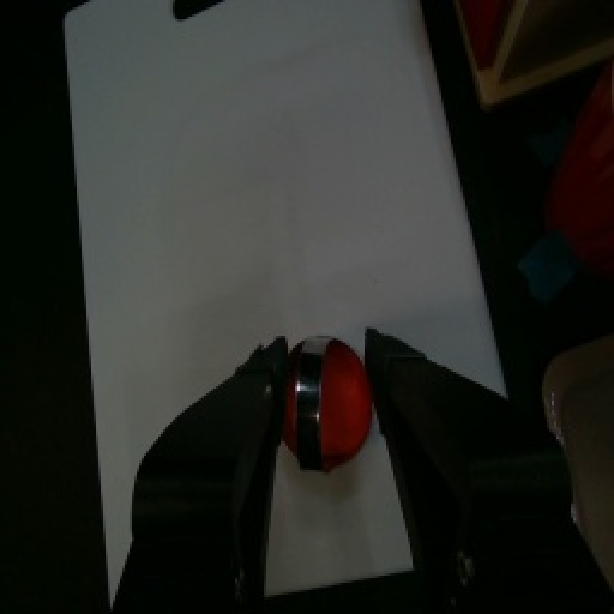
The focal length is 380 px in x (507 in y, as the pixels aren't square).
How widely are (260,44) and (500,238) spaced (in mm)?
188

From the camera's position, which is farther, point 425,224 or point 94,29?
point 94,29

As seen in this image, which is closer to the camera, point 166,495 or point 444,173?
point 166,495

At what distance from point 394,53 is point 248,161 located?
4.30 inches

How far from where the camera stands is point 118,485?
0.814 feet

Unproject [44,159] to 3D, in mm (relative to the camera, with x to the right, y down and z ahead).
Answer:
(-206, -88, 294)

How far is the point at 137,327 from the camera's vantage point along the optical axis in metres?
0.259

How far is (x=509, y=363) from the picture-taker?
8.12 inches

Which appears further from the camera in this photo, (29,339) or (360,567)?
(29,339)

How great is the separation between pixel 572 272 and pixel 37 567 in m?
0.364

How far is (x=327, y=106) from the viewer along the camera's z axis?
0.248 meters

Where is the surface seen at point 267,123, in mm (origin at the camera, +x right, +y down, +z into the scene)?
(-25, -94, 256)

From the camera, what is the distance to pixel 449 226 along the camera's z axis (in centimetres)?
22.2

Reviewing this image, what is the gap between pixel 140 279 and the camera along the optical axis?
0.263 metres

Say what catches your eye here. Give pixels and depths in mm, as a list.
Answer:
- white board (241, 169): 256 mm

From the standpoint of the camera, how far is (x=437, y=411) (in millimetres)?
85

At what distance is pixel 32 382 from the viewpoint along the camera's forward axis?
0.893 ft

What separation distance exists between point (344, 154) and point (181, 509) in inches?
8.09
